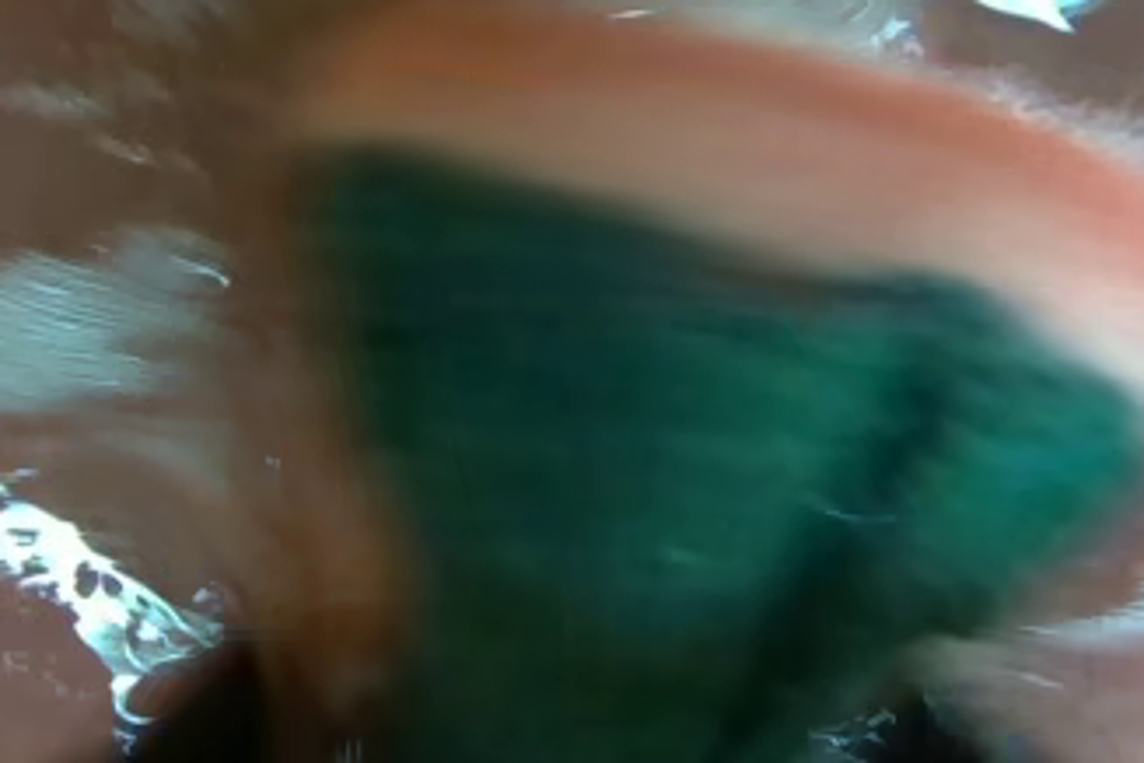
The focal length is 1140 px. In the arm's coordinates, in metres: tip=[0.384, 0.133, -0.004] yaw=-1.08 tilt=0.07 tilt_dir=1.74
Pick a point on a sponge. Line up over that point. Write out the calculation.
Sponge: pixel (774, 330)
Going straight down, the gripper lands at: (554, 651)
Error right in the image ≈ 0.014 m
Error up in the image ≈ 0.035 m
Image right, in the arm's axes = (cos(yaw), sin(yaw)) = (cos(-1.08), sin(-1.08)) = (0.471, -0.882)
Image up, in the arm's axes = (-sin(yaw), cos(yaw)) = (0.882, 0.471)
Move = error right * image right + error up * image up = 0.014 * (0.471, -0.882) + 0.035 * (0.882, 0.471) = (0.037, 0.004) m
New position = tip + move = (0.384, 0.133) + (0.037, 0.004) = (0.421, 0.137) m
Length of the move = sqrt(0.037^2 + 0.004^2) = 0.037 m
Lined up already (within 0.02 m)? 0.037 >= 0.02, so no
